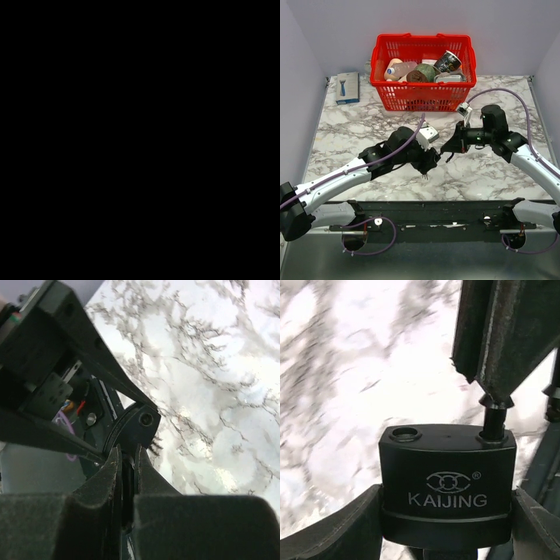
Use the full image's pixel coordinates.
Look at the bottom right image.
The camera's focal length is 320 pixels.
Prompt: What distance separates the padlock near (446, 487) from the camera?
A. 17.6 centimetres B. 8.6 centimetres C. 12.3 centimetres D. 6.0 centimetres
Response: C

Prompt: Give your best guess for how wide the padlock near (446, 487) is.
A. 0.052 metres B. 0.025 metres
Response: A

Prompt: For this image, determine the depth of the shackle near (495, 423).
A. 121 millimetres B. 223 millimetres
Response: A

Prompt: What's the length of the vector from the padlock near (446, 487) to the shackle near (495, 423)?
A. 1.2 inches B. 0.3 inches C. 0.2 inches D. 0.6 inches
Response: A

